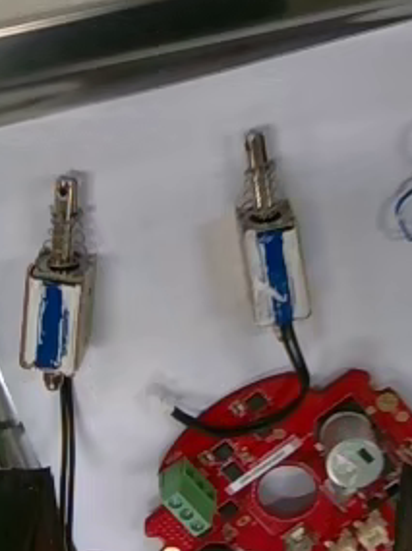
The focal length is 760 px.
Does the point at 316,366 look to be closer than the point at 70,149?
No

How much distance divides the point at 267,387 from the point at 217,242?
5.1 centimetres

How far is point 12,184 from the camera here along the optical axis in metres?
0.20

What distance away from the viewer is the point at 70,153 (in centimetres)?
19.4

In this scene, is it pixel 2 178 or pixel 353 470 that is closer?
pixel 2 178

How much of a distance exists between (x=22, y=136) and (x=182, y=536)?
0.446 feet

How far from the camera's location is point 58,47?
0.16 meters

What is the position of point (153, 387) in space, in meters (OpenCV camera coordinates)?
(-0.015, 0.032, 0.233)

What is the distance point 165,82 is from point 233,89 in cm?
1.8

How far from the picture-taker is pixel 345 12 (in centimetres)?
16.5

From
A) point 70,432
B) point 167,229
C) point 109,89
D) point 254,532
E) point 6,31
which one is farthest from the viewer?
point 254,532

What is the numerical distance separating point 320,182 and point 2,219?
0.09 meters

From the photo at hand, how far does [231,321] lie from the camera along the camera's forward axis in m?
0.22

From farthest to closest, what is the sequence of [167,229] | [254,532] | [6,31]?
[254,532] → [167,229] → [6,31]

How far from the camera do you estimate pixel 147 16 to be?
6.15 inches

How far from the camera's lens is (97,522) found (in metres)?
0.26

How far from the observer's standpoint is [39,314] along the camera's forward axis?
0.20 meters

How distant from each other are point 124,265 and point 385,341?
8.2cm

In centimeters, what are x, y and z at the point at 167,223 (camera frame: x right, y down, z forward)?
(-1.0, -1.4, 20.7)

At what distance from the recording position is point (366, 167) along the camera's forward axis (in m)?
0.20

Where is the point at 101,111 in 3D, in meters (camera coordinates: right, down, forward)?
(-0.026, -0.041, 0.189)

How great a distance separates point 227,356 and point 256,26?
104mm
